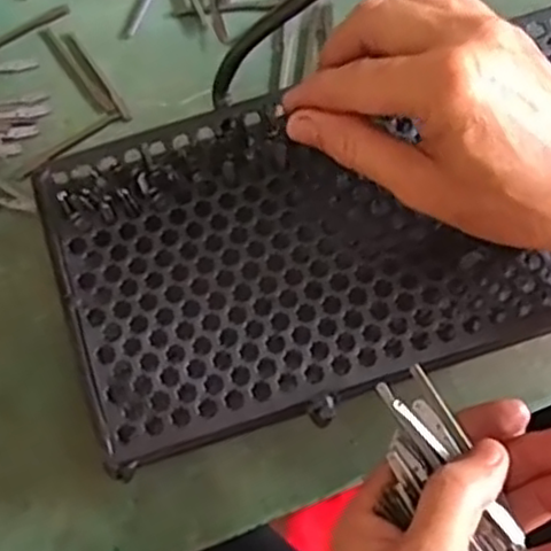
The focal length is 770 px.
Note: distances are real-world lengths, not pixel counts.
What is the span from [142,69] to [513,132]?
9.74 inches

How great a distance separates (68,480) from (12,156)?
179mm

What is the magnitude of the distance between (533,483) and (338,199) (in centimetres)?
15.6

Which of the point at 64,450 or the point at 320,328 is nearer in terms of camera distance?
the point at 320,328

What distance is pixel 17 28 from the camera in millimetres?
452

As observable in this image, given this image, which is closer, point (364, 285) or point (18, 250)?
point (364, 285)

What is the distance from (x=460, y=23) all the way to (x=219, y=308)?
149 mm

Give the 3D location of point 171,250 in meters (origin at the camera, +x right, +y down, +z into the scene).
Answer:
(-0.046, -0.011, 0.343)

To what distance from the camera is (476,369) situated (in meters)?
0.390

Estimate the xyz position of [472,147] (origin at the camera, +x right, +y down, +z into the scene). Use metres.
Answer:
(0.067, -0.043, 0.264)

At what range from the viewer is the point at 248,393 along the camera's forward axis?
0.322 m

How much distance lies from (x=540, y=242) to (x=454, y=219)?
32mm

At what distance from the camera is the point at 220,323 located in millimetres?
332

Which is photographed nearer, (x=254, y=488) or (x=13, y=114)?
(x=254, y=488)

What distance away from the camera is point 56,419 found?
0.393m

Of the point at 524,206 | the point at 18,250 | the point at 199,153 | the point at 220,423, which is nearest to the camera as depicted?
the point at 524,206

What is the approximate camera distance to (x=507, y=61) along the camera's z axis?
10.51 inches

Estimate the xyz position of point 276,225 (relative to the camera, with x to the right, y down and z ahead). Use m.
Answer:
(0.000, -0.022, 0.346)

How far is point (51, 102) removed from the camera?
0.438 metres

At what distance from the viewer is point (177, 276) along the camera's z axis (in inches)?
13.37

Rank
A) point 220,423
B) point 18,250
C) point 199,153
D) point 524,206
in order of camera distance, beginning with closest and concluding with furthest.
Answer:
point 524,206
point 220,423
point 199,153
point 18,250

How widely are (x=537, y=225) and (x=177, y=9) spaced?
26.8 cm

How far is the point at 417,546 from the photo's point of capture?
25.7 centimetres
